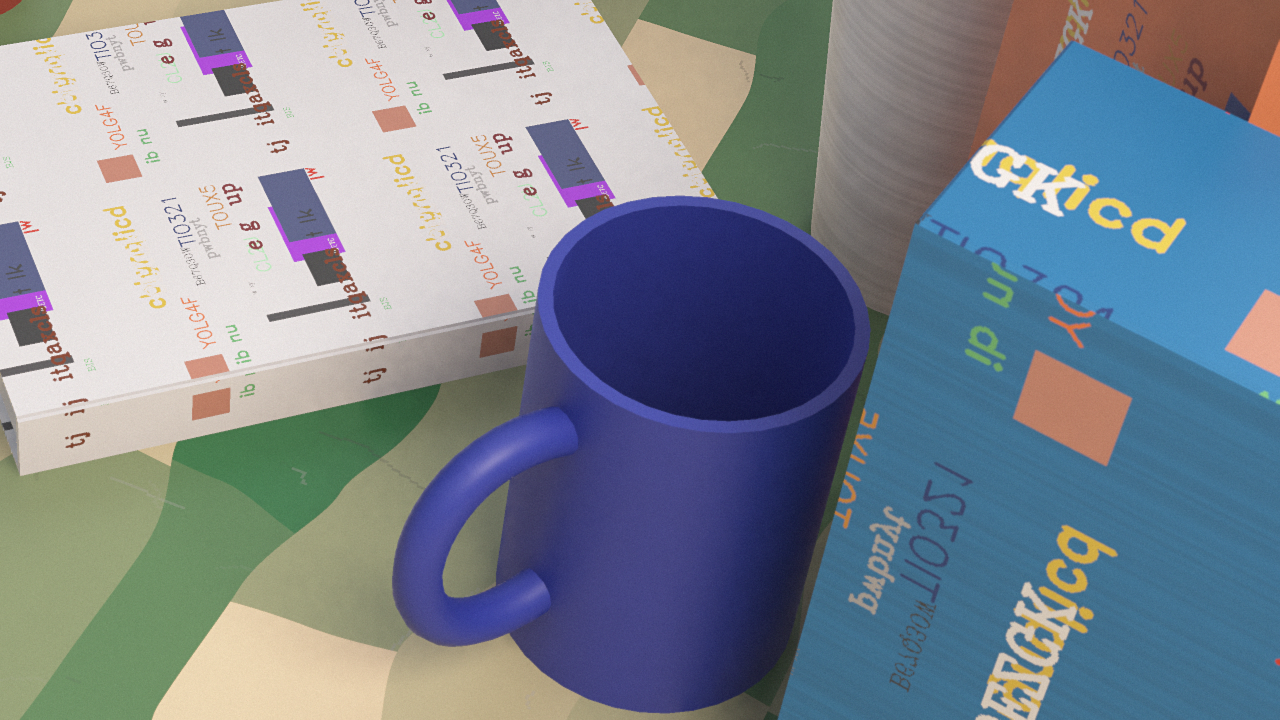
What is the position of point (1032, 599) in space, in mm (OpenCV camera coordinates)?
(68, 42, 476)

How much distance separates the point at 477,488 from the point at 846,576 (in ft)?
0.237

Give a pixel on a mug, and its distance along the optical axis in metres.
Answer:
(637, 494), 0.528 metres

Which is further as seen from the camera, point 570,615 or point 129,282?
point 129,282

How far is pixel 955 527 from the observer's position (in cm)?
47.6

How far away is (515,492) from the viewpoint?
56.3 cm

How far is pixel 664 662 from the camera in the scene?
562 millimetres

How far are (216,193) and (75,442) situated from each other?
0.250 feet

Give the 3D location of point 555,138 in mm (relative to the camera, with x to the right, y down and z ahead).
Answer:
(-21, -54, 671)

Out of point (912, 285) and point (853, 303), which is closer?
point (912, 285)

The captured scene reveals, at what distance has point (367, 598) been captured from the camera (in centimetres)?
58.6

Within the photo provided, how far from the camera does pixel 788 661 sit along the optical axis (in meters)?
0.589

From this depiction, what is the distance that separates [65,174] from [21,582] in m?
0.110

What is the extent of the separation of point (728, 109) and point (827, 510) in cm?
13.9

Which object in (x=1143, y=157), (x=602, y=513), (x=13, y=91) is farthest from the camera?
(x=13, y=91)

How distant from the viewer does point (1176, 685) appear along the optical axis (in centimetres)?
46.9

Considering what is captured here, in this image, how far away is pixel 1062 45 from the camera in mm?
530

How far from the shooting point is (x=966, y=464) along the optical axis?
465mm
